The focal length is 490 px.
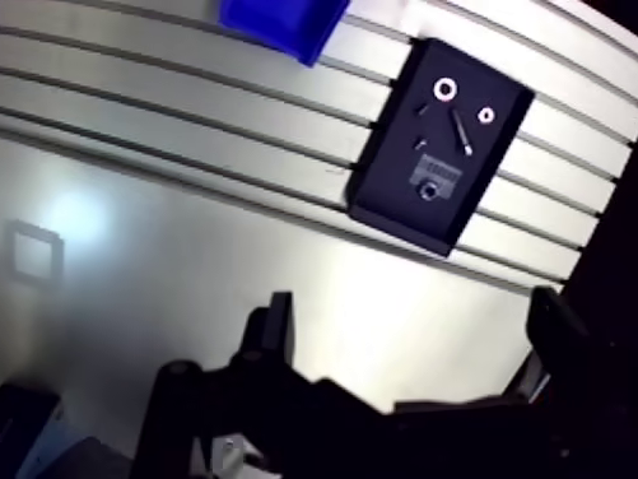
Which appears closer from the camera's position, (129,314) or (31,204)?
(31,204)

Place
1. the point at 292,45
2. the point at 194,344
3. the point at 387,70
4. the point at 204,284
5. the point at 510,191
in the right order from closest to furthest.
1. the point at 292,45
2. the point at 387,70
3. the point at 510,191
4. the point at 204,284
5. the point at 194,344

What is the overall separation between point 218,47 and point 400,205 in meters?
0.262

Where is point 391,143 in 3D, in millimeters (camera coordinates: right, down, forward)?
(77, -102, 508)

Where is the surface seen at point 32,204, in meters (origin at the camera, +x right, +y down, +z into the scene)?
(-0.361, -0.045, 0.539)

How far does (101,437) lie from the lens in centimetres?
71.0

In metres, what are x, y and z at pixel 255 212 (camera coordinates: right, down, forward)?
(-0.071, -0.030, 0.542)

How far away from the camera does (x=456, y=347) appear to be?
618 millimetres

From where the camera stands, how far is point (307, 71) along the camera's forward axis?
1.593 ft

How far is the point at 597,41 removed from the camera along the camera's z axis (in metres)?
0.454

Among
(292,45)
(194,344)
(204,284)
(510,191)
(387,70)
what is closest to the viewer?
(292,45)

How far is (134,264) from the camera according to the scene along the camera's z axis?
0.573 metres

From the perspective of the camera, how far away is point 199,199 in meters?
0.535

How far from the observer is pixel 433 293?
58.4cm

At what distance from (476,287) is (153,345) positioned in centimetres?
42.9

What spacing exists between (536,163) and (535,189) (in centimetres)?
3.5

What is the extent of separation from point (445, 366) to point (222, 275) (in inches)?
12.51

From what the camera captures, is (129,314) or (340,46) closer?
(340,46)

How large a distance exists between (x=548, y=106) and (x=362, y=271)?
0.952ft

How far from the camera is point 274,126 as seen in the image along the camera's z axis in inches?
20.11

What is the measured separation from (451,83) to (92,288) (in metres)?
0.501

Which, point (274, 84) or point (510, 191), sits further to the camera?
point (510, 191)

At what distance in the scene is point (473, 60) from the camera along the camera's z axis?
1.517 feet
